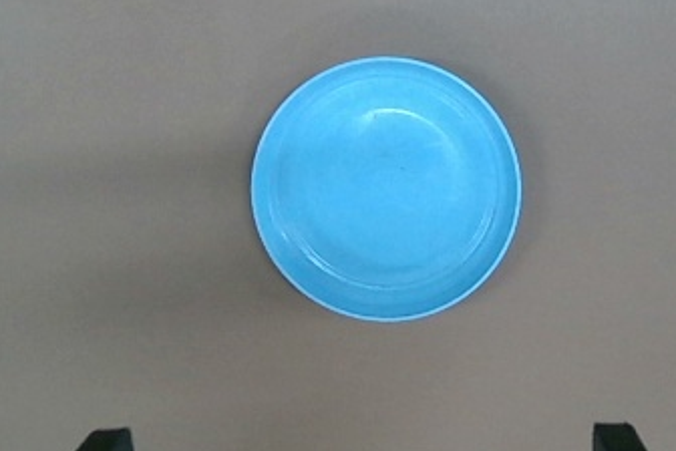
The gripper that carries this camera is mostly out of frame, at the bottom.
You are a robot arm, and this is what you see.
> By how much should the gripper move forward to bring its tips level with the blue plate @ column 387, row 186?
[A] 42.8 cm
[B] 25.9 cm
A
